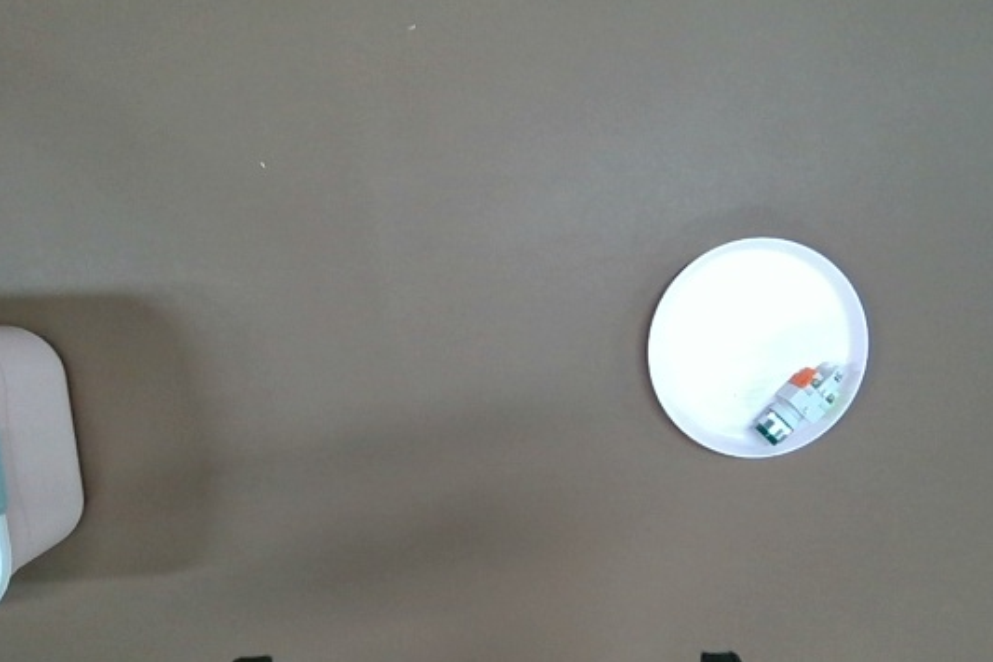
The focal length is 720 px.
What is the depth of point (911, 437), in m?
0.633
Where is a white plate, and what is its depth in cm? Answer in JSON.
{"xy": [761, 308], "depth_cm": 61.3}
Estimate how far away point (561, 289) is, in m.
0.617
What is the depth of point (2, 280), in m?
0.620
